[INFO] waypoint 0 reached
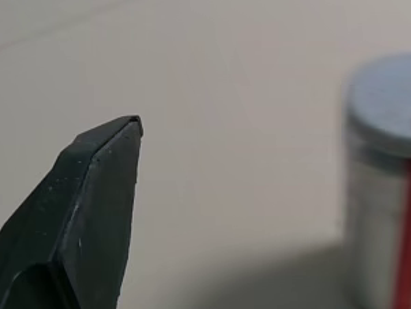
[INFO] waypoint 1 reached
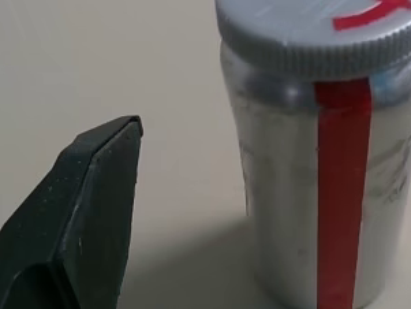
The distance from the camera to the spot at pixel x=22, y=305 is 0.080 metres.
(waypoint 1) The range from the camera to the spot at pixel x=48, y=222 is 0.088 metres.
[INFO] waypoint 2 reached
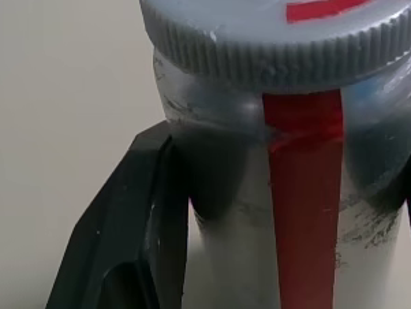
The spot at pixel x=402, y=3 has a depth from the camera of 0.071 metres.
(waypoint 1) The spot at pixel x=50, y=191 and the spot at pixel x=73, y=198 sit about 0.005 metres from each other.
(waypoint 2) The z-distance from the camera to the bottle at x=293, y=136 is 0.081 metres.
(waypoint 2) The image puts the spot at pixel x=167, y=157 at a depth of 0.100 metres.
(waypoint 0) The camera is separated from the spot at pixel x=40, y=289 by 0.084 metres.
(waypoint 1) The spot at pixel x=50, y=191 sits 0.095 metres from the camera.
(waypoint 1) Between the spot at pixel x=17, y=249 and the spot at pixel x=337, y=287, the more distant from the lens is the spot at pixel x=337, y=287.
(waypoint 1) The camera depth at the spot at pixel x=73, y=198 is 0.092 metres.
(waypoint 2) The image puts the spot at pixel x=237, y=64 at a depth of 0.074 metres.
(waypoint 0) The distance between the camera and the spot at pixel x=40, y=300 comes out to 0.085 metres.
